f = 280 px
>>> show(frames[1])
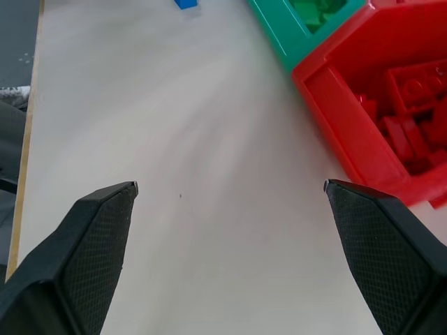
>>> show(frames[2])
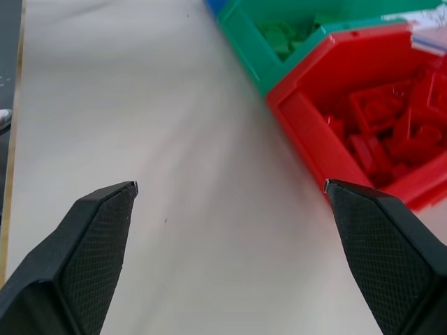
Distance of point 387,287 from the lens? ~67 mm
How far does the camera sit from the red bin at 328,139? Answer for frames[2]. ~192 mm
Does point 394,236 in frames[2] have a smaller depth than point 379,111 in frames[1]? yes
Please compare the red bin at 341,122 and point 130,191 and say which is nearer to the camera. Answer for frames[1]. point 130,191
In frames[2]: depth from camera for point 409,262 ~60 mm
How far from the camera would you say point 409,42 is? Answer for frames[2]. ~216 mm
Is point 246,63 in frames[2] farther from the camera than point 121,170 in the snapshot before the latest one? yes
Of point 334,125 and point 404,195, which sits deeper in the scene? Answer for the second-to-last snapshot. point 334,125
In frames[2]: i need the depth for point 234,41 ~278 mm
